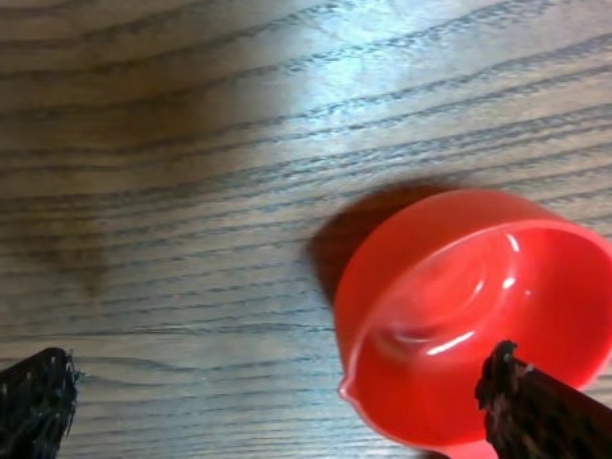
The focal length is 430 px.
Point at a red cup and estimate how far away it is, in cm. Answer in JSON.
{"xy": [477, 273], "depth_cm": 11.6}
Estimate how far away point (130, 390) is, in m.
0.124
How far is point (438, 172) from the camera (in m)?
0.111
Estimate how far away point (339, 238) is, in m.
0.114
